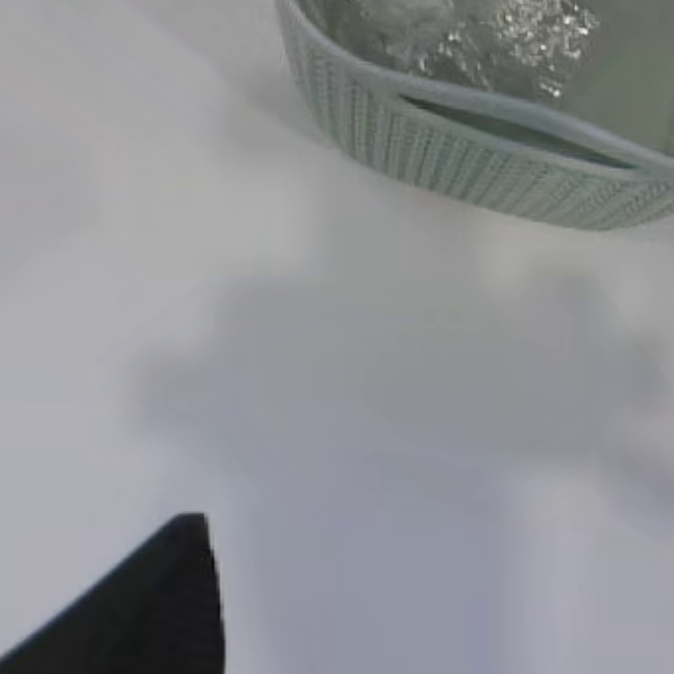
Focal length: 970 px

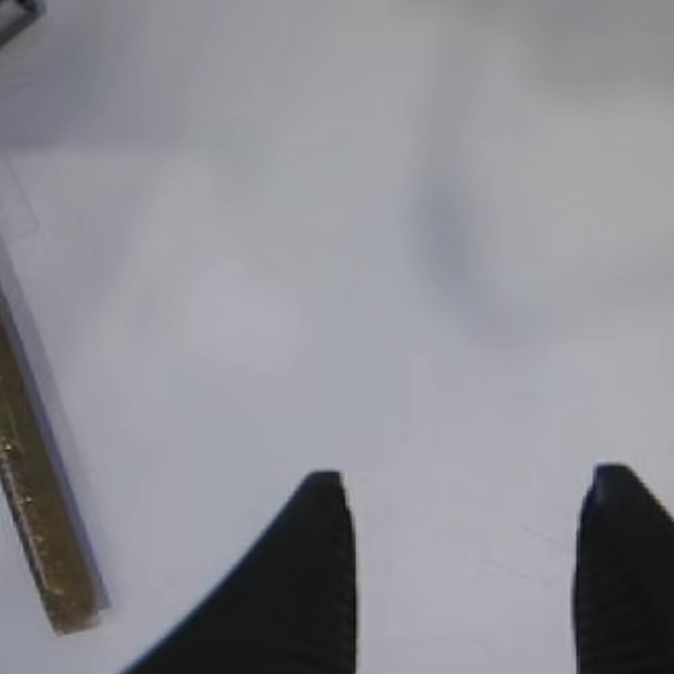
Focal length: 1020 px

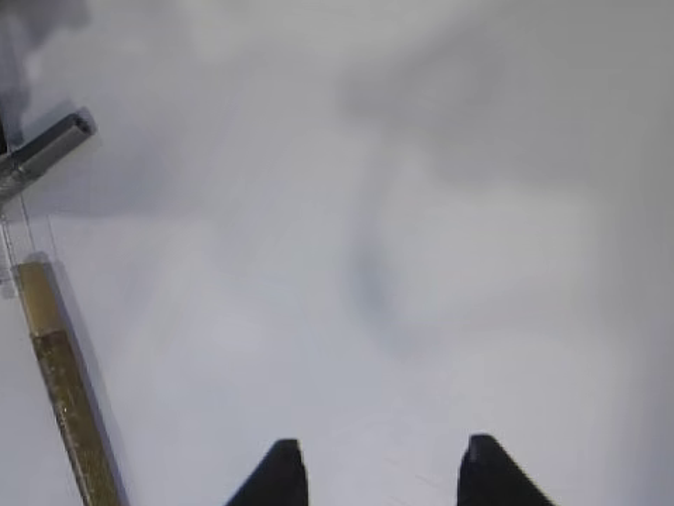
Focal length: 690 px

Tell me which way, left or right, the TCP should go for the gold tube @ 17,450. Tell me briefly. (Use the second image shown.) Left, as far as I can tell.
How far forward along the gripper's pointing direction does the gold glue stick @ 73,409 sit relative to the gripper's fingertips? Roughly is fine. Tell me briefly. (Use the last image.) Roughly 166 mm ahead of the tips.
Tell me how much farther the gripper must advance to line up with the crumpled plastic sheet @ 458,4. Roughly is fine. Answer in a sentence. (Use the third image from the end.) That'd be 230 mm.
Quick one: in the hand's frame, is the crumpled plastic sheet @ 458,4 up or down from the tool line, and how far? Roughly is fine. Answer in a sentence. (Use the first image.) The crumpled plastic sheet @ 458,4 is 40 mm up.
